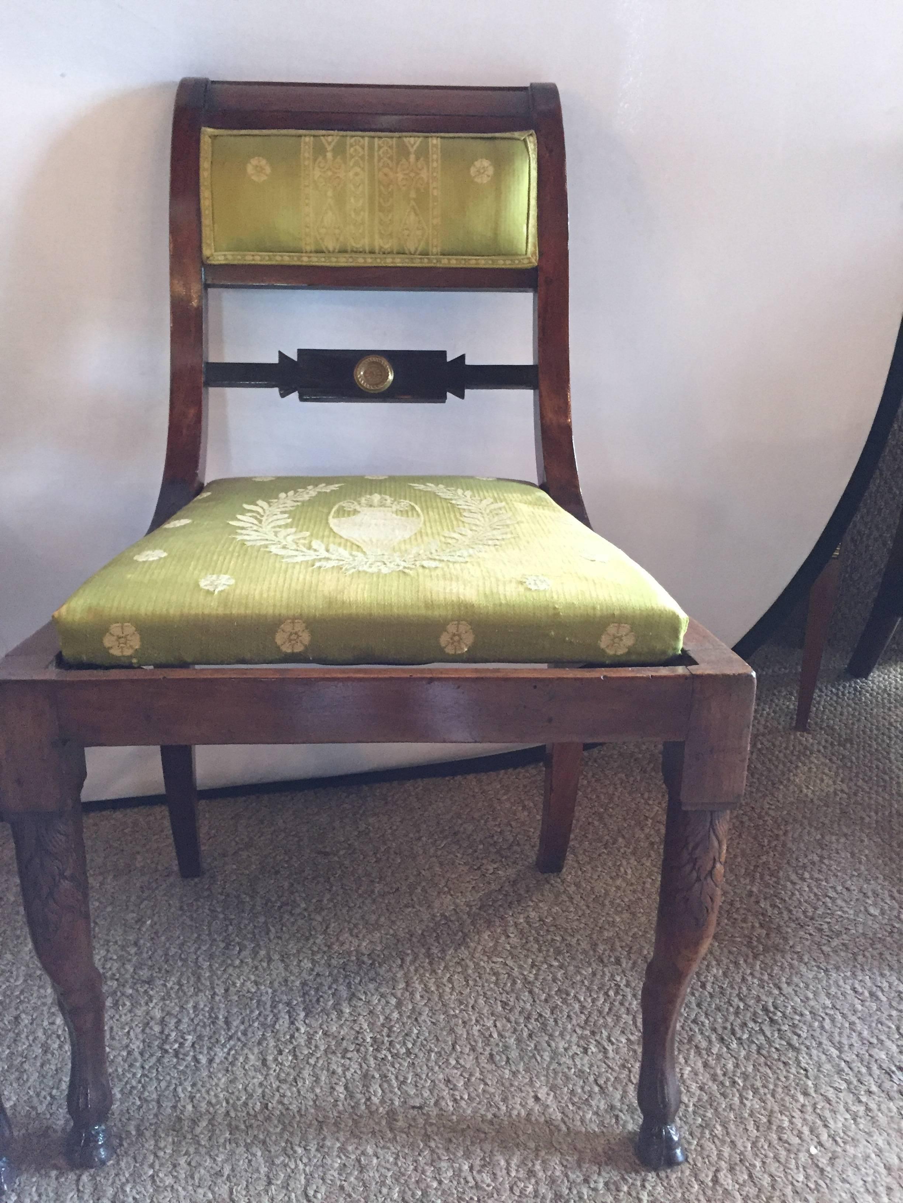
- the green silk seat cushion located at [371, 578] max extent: 40.0 cm
